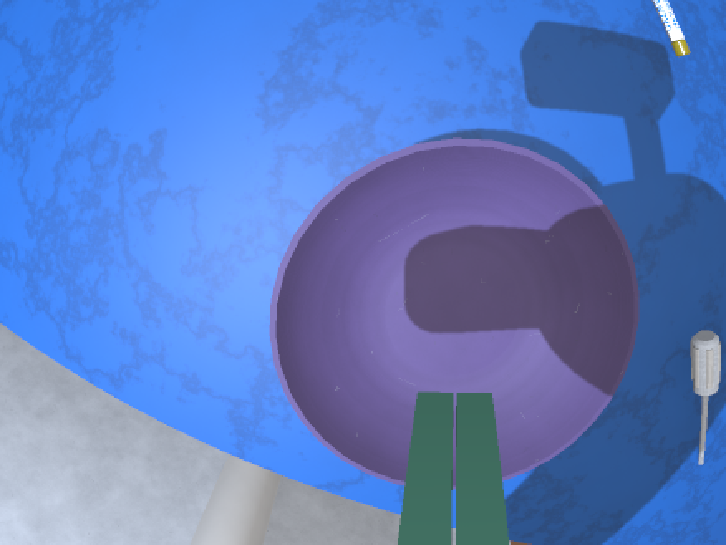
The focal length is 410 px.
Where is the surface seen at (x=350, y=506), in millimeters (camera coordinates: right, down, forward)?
(-40, 435, 683)

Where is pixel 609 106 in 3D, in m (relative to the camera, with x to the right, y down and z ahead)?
(0.127, -0.097, 0.182)

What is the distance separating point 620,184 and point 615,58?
0.074 m

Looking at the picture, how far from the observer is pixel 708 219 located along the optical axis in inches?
7.45

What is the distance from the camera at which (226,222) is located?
21.2 cm

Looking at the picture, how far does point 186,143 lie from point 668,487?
43.5 cm

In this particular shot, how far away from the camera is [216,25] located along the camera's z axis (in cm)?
18.8

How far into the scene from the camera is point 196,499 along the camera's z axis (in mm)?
559

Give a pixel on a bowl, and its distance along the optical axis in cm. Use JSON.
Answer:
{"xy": [454, 303], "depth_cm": 21.0}

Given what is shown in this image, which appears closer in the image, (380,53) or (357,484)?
(380,53)

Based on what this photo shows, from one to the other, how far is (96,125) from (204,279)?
0.394 ft

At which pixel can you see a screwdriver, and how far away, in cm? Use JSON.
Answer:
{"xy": [705, 375], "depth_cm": 19.4}

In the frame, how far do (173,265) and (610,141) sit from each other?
9.92 inches

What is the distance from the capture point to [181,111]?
19.9cm

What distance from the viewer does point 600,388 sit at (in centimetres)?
18.1

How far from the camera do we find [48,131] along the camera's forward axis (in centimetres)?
20.5

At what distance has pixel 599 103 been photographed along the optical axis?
0.182 meters
